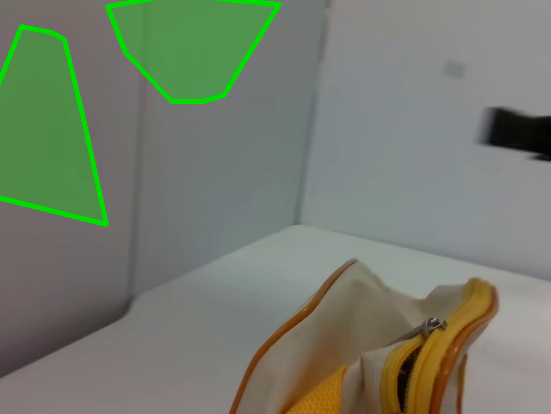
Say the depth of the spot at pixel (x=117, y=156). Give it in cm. 45.9 centimetres
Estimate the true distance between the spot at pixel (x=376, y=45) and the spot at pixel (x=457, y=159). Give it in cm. 20.4 centimetres
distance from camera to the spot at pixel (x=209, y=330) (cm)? 47.0 centimetres
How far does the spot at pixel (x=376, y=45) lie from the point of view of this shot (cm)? 77.6 centimetres
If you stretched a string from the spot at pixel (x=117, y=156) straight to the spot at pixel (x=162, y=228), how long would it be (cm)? 10.5 centimetres
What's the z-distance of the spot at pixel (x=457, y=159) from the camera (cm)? 74.7 centimetres
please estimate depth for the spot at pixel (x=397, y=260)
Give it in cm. 72.3 centimetres
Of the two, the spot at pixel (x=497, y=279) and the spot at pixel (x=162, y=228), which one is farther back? the spot at pixel (x=497, y=279)
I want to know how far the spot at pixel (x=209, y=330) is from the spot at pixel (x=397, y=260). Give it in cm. 34.3 centimetres
